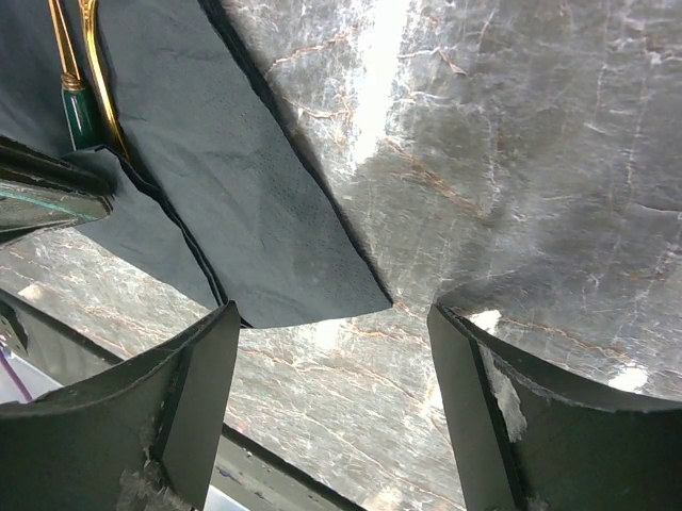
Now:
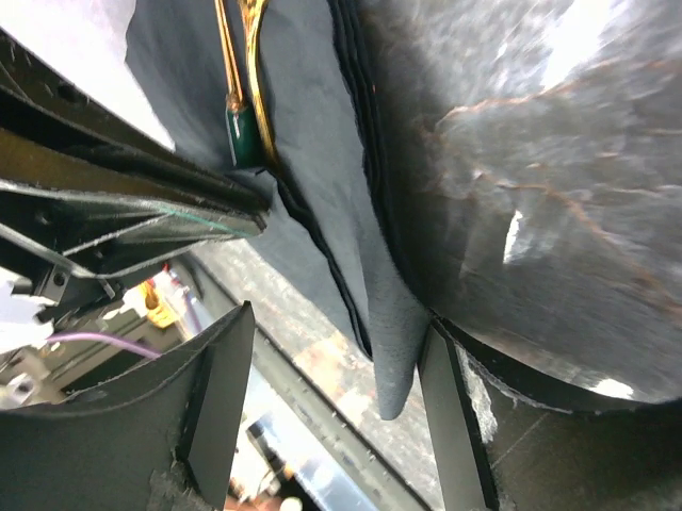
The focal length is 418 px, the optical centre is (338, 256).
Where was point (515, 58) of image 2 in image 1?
[312, 15]
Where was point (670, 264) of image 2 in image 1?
[428, 148]
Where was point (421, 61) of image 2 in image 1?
[247, 24]
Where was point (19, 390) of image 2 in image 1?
out of view
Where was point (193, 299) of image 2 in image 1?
[10, 355]
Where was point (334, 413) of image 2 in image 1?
hidden
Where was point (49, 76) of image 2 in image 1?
out of view
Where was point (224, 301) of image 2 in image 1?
[56, 341]
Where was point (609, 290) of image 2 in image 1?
[399, 181]
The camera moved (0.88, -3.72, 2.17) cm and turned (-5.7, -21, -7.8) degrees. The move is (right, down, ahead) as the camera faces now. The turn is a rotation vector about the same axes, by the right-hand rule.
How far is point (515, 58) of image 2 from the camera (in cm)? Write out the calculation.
In image 1: (312, 15)
Lens distortion: small
Without the rotation = (312, 15) rotated by (5.7, 21, 7.8) degrees = (514, -53)
Parallax in y = -53 - 58 = -111 px
Pixels from centre = -53 - 256 = -309 px
Depth = (focal length · move down - pixels from centre · move ahead) / parallax = (418 · (-3.72) - (-309) · 2.17) / (-111) = (-1554.96 - (-670.53)) / (-111) = -884.43 / (-111) = 8.0 cm
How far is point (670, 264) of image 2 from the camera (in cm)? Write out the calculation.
In image 1: (428, 148)
Lens distortion: small
Without the rotation = (428, 148) rotated by (5.7, 21, 7.8) degrees = (639, 106)
Parallax in y = 106 - 264 = -158 px
Pixels from centre = 106 - 256 = -150 px
Depth = (focal length · move down - pixels from centre · move ahead) / parallax = (418 · (-3.72) - (-150) · 2.17) / (-158) = (-1554.96 - (-325.5)) / (-158) = -1229.46 / (-158) = 7.8 cm
